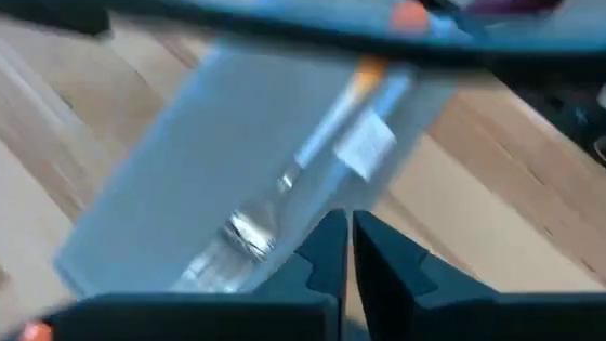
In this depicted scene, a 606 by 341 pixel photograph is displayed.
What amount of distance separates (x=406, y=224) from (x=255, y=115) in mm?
106

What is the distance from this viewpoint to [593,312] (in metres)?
0.033

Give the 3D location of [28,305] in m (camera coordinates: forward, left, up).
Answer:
(0.214, 0.161, -0.080)

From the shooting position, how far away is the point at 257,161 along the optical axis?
0.204 meters

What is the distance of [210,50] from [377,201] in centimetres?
13.8

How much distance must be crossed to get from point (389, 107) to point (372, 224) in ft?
0.398

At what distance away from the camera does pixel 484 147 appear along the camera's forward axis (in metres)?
0.185

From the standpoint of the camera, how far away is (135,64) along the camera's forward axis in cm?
22.7

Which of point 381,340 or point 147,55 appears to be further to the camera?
point 147,55

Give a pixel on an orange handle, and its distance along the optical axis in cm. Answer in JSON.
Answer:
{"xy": [369, 75], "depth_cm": 20.0}

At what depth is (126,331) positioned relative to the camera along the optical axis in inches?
1.39

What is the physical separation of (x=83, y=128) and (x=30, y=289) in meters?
0.101

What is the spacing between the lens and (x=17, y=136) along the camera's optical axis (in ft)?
0.763

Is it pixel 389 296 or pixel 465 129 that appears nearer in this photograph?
pixel 389 296

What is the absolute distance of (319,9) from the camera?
20.9cm

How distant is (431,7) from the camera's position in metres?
0.204

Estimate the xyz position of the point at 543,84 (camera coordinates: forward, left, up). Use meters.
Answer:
(0.183, -0.132, 0.047)
